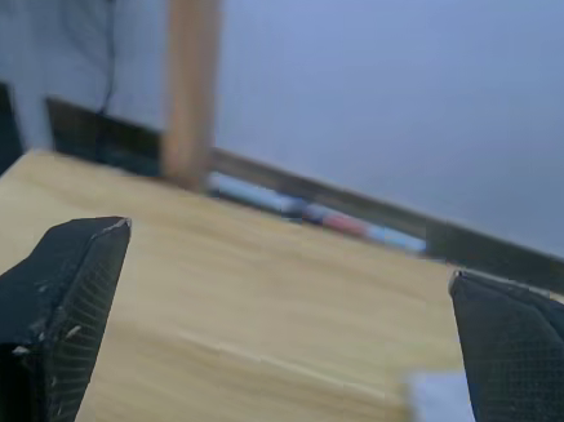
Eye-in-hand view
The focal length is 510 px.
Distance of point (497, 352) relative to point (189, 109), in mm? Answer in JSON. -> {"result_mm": 276}
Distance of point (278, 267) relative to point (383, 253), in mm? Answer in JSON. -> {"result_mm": 68}
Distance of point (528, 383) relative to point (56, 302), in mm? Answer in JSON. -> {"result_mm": 70}
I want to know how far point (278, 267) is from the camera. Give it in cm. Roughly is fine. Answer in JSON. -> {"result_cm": 32}
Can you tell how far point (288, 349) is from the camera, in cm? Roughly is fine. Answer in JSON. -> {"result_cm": 27}
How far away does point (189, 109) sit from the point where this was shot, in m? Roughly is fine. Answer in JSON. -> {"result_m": 0.33}
